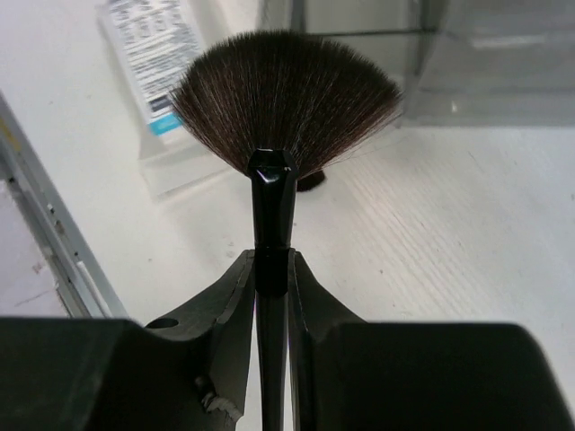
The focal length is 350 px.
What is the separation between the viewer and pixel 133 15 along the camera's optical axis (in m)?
0.253

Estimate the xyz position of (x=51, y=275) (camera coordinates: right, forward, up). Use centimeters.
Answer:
(-20.0, 29.5, -4.6)

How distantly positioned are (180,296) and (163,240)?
47mm

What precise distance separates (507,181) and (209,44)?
0.236 meters

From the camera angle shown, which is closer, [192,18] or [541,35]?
[541,35]

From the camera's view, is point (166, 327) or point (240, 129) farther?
point (240, 129)

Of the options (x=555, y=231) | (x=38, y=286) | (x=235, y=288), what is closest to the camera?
(x=235, y=288)

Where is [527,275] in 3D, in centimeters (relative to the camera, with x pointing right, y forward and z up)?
(16.7, 24.2, -3.8)

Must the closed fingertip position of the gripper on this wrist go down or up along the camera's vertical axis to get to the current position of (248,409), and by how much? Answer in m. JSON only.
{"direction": "down", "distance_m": 0.127}

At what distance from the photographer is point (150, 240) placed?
0.285 m

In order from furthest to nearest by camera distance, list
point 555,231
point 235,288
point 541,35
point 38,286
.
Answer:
point 38,286 > point 555,231 > point 541,35 > point 235,288

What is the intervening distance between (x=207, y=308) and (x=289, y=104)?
3.03 inches

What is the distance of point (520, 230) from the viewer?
24.4 cm

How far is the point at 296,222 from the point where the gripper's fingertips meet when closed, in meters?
0.121

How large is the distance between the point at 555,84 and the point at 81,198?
357mm

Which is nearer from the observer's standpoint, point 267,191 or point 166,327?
point 166,327

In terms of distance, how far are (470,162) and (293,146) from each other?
0.180m

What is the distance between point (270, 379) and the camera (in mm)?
153

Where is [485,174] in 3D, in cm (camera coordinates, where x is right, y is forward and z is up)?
(14.2, 25.0, 3.3)

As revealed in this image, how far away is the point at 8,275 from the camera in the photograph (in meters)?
0.302

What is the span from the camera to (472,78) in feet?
0.663

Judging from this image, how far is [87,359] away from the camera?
3.1cm

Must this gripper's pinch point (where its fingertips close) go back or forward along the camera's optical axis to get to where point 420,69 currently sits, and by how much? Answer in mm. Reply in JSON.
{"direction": "forward", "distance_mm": 39}

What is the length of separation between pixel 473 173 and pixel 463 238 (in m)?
0.047

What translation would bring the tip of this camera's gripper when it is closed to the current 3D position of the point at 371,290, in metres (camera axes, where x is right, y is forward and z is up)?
(0.067, 0.107, -0.034)

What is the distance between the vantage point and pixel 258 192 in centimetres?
13.3

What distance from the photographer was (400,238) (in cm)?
25.6
